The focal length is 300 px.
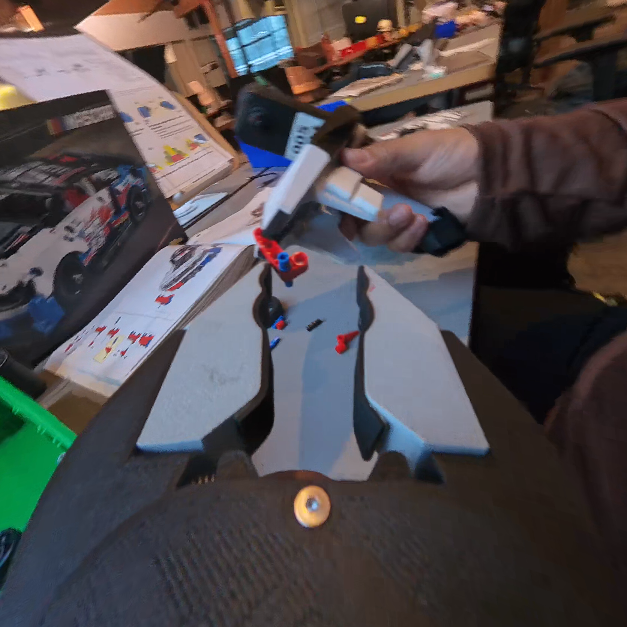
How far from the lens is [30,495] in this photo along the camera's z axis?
25.1cm

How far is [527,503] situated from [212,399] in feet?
0.216

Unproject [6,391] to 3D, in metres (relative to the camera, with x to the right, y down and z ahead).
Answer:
(-0.185, 0.046, 0.186)

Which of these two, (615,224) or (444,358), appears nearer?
(444,358)

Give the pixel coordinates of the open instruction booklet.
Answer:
(150,305)

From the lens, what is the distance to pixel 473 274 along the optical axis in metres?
0.291

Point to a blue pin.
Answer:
(274,342)

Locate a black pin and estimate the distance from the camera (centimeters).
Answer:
(314, 324), 29.9 centimeters

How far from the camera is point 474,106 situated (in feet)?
2.432

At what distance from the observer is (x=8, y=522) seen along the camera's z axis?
9.42 inches

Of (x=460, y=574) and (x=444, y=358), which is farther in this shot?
(x=444, y=358)

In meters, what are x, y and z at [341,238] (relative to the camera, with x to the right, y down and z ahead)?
(0.019, -0.052, 0.205)

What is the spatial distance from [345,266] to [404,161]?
175mm

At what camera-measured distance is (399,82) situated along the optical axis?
0.898m

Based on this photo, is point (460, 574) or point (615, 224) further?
point (615, 224)

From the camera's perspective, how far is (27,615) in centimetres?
4.5

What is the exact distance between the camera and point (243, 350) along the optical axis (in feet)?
0.285

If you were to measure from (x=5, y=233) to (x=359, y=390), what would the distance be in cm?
49.4

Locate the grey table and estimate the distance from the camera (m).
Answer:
[314, 383], 0.252 m

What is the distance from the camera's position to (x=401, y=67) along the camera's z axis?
0.973m

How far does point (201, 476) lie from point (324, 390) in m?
0.183

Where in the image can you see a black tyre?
(271, 309)
